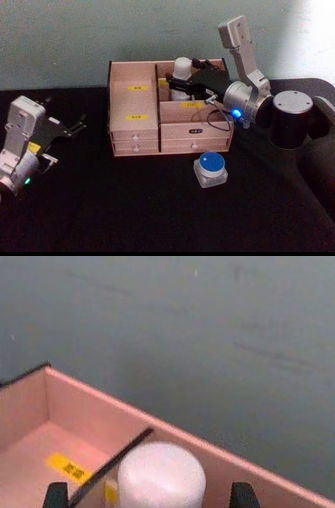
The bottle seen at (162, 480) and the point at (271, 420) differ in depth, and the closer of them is the bottle seen at (162, 480).
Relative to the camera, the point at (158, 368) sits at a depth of 37.9 cm.
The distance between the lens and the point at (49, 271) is 39.7 cm.
